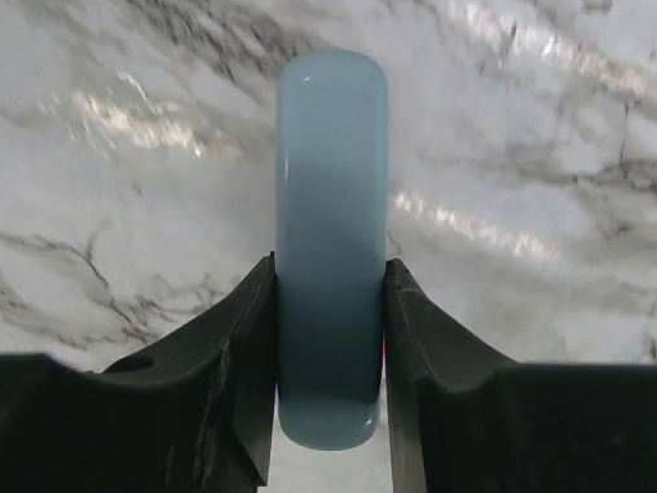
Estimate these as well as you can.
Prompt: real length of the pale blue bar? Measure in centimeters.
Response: Roughly 10.0 centimetres

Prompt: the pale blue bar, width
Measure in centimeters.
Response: Roughly 2.7 centimetres

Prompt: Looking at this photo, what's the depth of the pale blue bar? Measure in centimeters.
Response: Roughly 11.9 centimetres

